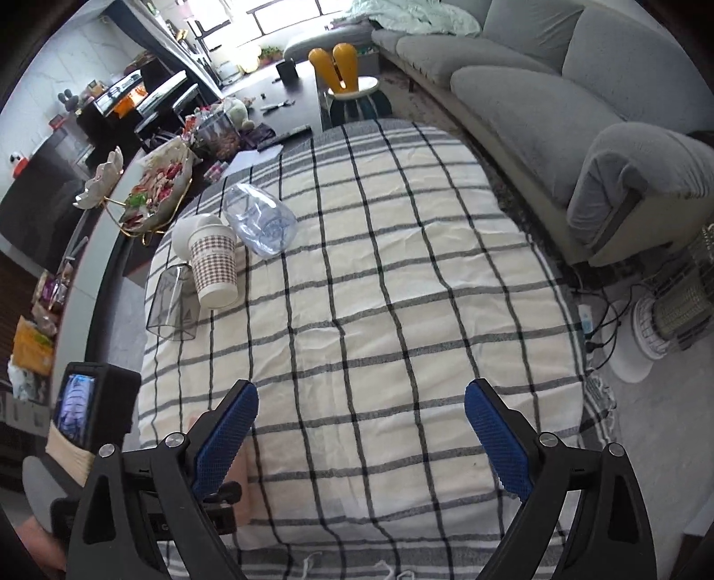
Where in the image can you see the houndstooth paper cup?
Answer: (x=214, y=272)
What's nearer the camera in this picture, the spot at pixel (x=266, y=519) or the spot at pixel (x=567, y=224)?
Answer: the spot at pixel (x=266, y=519)
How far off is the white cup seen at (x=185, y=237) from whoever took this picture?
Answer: 31 centimetres
